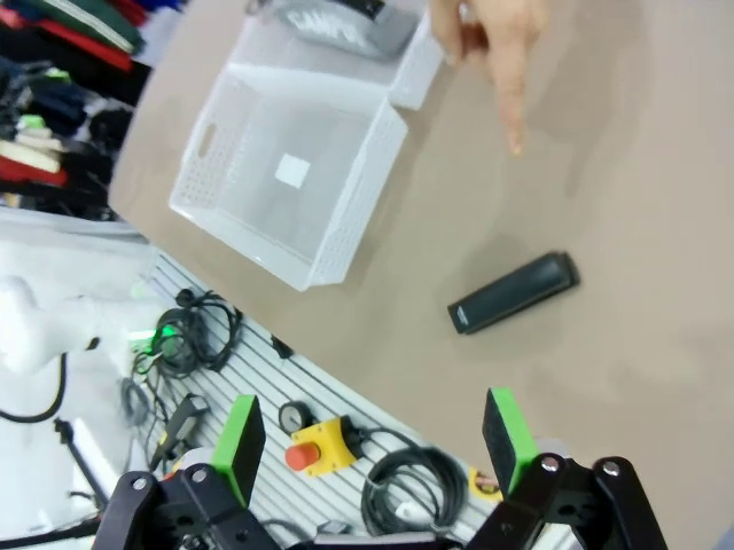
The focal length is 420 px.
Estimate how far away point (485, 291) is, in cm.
34.2
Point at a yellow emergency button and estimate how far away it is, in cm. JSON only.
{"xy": [312, 440], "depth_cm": 57.9}
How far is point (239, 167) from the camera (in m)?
0.572
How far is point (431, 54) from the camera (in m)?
0.395
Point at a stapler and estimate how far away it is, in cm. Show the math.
Pixel: (513, 292)
Opposite edges: (505, 275), (522, 311)
Span in pixels = sqrt((522 - 505)^2 + (311 - 275)^2) = 40 px
Real span ≈ 3.3 cm
Distance from the camera = focal length * real span / span in pixels = 420 * 3.3 / 40 = 34.6 cm
